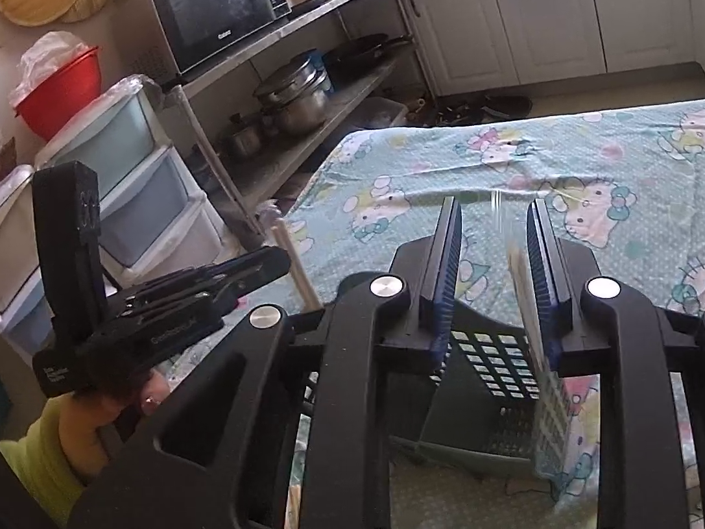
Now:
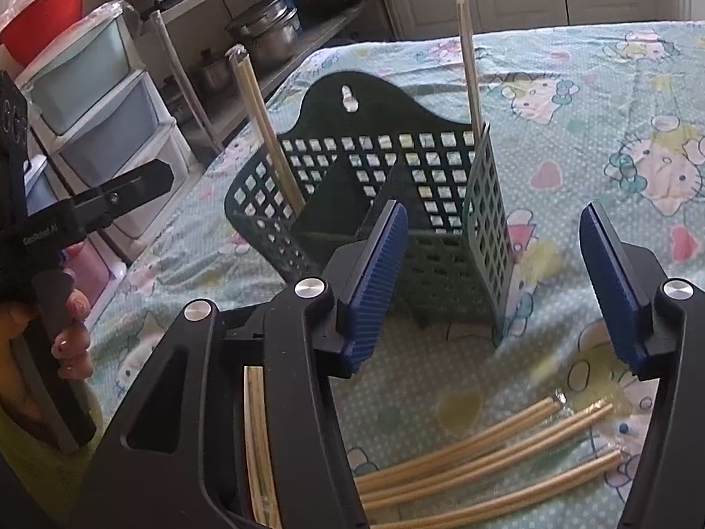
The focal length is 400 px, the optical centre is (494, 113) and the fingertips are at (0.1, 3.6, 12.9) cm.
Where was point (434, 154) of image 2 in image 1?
[492, 347]
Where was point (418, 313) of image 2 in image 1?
[475, 473]
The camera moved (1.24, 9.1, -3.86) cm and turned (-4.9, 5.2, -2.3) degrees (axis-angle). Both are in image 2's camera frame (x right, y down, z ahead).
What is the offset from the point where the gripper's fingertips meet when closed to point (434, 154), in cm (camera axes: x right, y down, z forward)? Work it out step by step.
In image 1: (492, 347)
Lens distortion: too large to triangulate
Depth ≈ 25.8 cm
Right of the camera = (x − centre x) × depth ÷ focal length = (434 − 494) × 25.8 ÷ 400 = -3.9 cm
Down from the camera = (y − centre y) × depth ÷ focal length = (154 − 113) × 25.8 ÷ 400 = 2.6 cm
Offset = (right, down, depth) − fingertips = (-3.9, 2.6, 25.8) − (0.1, 3.6, 12.9) = (-4.0, -1.0, 12.9) cm
Between the fingers? no
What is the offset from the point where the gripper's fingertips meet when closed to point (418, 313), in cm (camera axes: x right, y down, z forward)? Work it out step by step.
In image 1: (475, 473)
Lens distortion: too large to triangulate
Depth ≈ 24.8 cm
Right of the camera ≈ -5.3 cm
Down from the camera ≈ 13.8 cm
Offset = (right, down, depth) − fingertips = (-5.3, 13.8, 24.8) − (0.1, 3.6, 12.9) = (-5.4, 10.2, 11.9) cm
Between the fingers? no
